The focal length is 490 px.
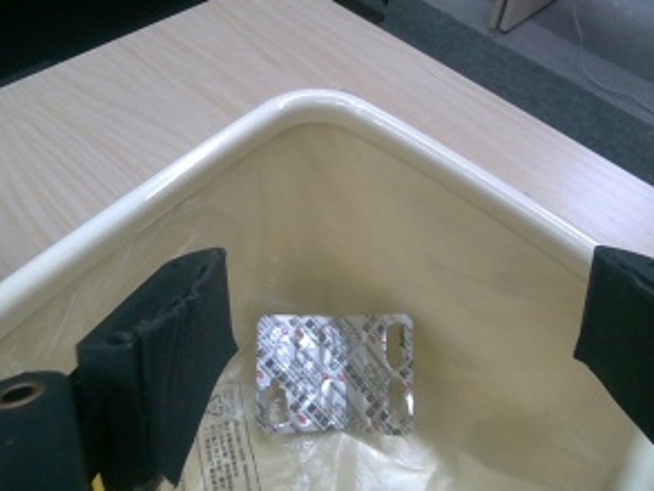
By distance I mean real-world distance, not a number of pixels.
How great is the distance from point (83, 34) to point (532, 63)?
127.1cm

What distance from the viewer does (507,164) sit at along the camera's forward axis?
1.198 ft

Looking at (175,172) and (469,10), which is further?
(469,10)

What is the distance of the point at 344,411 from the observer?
246mm

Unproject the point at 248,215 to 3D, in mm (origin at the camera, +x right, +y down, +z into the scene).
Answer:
(-31, -12, 198)

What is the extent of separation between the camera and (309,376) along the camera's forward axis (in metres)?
0.245

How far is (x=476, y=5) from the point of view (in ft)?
5.292

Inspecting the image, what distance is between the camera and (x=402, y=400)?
9.09 inches

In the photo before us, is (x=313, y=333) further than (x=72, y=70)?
No

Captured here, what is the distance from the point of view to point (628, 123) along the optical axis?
1311 millimetres

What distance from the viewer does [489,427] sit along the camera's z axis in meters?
0.220

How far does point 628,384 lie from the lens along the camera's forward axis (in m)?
0.079

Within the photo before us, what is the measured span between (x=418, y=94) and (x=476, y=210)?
0.272 metres

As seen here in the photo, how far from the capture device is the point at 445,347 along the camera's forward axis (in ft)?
0.726

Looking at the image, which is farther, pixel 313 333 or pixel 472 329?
pixel 313 333

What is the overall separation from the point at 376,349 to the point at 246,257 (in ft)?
0.262

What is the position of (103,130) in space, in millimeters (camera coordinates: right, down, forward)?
(-169, -88, 379)

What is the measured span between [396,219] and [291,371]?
98 millimetres

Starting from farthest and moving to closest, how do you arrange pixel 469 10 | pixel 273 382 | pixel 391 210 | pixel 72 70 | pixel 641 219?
pixel 469 10 → pixel 72 70 → pixel 641 219 → pixel 273 382 → pixel 391 210

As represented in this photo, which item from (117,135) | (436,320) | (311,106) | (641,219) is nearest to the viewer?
(311,106)

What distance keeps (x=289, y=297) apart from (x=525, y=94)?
1.354 m

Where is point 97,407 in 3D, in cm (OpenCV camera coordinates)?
(-3.0, 2.1, 6.6)
